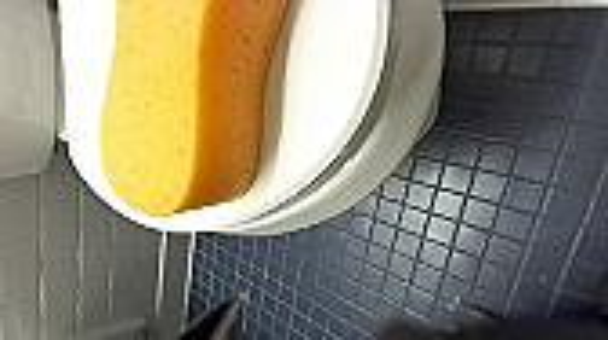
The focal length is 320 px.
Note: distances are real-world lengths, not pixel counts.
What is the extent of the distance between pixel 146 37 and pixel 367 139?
0.163 metres

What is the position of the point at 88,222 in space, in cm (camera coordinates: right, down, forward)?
(-52.8, 12.7, 80.4)

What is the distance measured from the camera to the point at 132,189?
0.235 meters

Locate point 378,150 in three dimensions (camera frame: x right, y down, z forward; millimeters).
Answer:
(60, -17, 230)

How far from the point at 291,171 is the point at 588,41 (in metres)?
0.520

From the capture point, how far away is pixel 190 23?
0.606 feet

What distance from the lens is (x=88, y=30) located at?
419 mm

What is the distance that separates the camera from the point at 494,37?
1.719ft

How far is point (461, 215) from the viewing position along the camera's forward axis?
22.68 inches

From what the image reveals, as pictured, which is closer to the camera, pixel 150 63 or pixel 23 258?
pixel 150 63

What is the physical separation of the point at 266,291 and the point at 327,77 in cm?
80.3

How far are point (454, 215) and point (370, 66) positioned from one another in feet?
1.590

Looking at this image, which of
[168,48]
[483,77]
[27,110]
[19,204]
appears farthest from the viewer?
[19,204]

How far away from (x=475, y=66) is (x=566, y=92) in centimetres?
13.5

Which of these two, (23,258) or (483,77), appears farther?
(23,258)

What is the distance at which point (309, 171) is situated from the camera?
8.71 inches

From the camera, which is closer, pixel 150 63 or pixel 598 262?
pixel 150 63

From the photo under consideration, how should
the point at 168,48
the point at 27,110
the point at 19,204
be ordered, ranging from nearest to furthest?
the point at 168,48 < the point at 27,110 < the point at 19,204

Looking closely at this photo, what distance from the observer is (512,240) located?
531mm

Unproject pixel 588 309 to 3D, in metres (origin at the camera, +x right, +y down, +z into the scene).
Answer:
(0.448, 0.209, 0.479)

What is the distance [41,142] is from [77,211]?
375mm

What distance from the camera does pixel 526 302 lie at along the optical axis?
1.721 feet

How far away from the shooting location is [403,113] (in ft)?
0.737
